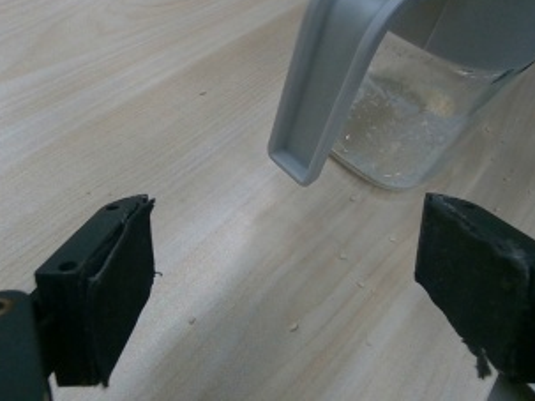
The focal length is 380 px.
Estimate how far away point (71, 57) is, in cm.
20.1
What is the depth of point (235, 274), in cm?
14.4
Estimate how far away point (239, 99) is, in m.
0.20
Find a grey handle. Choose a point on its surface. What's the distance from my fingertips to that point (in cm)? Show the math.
Where the fingertips would meet: at (288, 214), depth ≈ 11.4 cm
Grey handle: at (355, 6), depth ≈ 10.1 cm
Forward = object depth − fingertip depth = 10.1 − 11.4 = -1.3 cm
Right of the fingertips ≈ 1.7 cm
Down from the fingertips ≈ -5.6 cm
Total distance = √(forward² + right² + down²) = √((-1.3)² + 1.7² + (-5.6)²) = 6.0 cm
